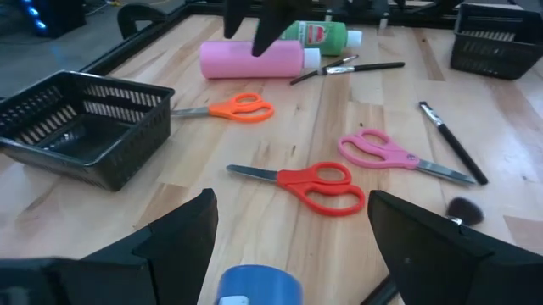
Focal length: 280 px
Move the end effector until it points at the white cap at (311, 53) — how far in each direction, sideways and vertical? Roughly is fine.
Right by 4 cm; up by 6 cm

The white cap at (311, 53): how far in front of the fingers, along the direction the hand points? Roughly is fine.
31 cm

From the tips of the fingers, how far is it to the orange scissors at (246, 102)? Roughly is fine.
26 cm

